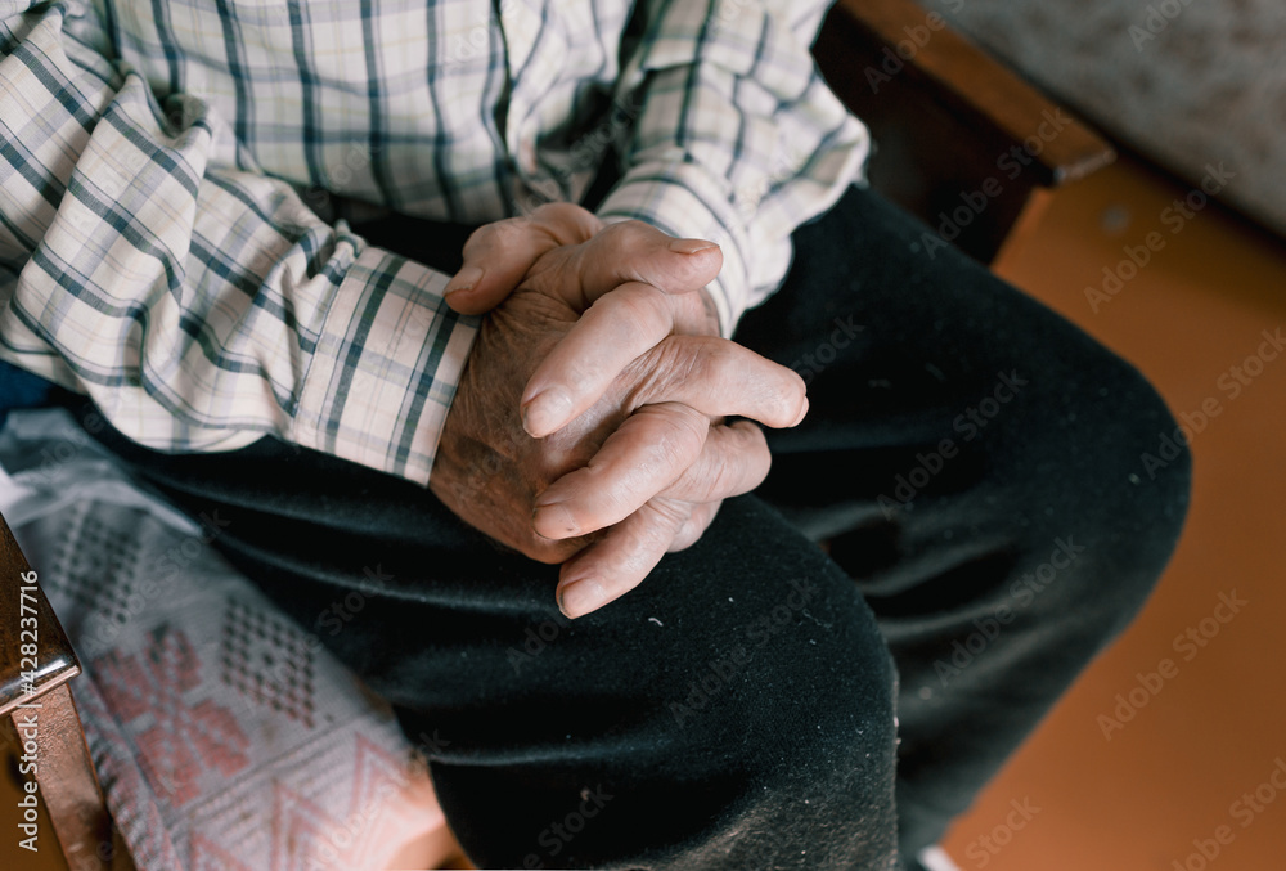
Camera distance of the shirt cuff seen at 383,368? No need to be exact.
483 millimetres
